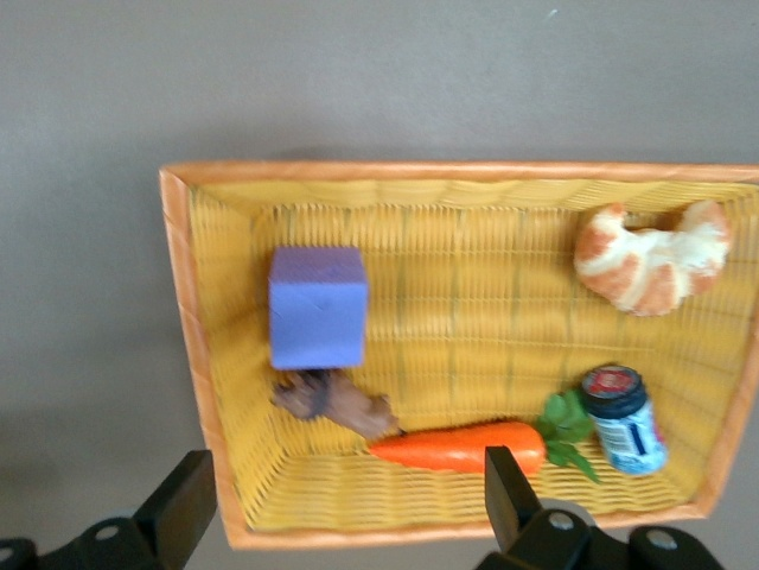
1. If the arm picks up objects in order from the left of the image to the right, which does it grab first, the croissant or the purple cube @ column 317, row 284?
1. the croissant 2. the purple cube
2.
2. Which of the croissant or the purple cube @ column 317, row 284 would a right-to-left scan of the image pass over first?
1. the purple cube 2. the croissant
2.
